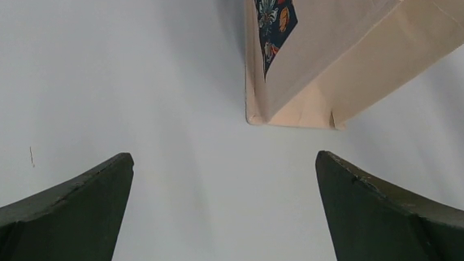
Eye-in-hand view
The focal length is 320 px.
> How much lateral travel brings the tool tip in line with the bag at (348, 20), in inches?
3.9 in right
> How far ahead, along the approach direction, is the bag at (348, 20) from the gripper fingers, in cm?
14.3 cm
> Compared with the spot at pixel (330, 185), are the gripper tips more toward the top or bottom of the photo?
top
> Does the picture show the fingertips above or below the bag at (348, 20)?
below
